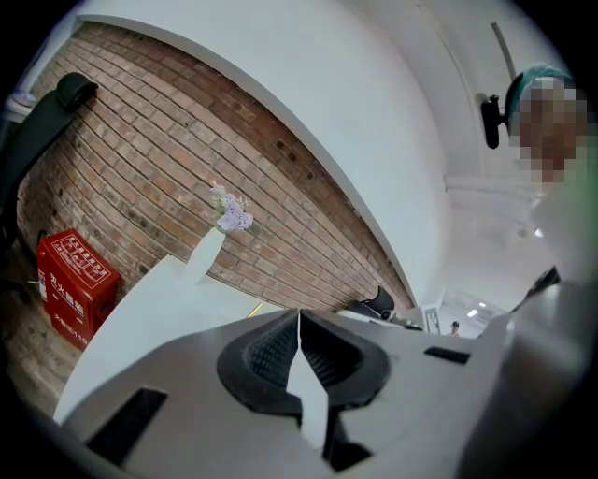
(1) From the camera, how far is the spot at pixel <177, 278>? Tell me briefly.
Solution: Estimated at 38.8 centimetres.
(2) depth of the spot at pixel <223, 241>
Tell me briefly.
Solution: 54.5 centimetres from the camera.
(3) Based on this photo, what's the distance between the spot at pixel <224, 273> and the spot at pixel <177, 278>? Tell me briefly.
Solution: I'd say 20.5 centimetres.
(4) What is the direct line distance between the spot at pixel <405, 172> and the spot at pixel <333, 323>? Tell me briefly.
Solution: Around 110.6 centimetres.
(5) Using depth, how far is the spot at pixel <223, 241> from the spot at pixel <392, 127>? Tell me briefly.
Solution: Straight line: 114.1 centimetres.
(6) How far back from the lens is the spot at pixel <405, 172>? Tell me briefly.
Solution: It's roughly 77.2 centimetres from the lens.
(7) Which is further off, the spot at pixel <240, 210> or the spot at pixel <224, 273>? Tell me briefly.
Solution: My answer is the spot at pixel <224, 273>.
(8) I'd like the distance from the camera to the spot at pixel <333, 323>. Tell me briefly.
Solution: About 7.9 centimetres.
